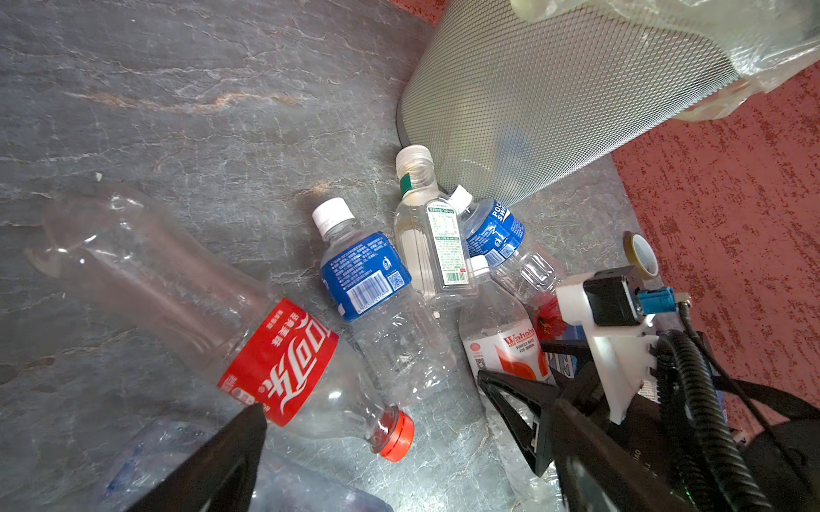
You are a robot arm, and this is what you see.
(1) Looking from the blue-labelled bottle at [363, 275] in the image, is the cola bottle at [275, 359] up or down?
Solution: Down
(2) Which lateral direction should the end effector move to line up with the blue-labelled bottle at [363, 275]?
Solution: Left
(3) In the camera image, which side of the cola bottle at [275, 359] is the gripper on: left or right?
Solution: Right
